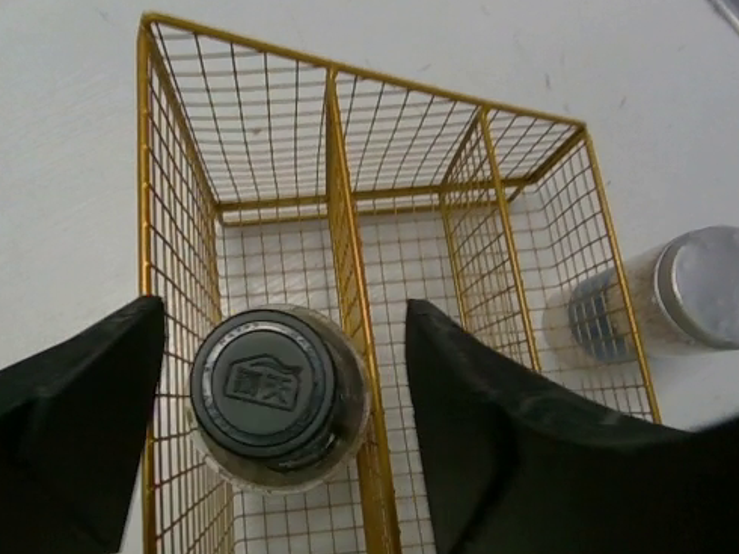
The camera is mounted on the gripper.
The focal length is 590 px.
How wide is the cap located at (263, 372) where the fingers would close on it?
30 mm.

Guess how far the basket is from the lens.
433 mm.

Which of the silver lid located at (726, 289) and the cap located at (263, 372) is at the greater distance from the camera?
The silver lid.

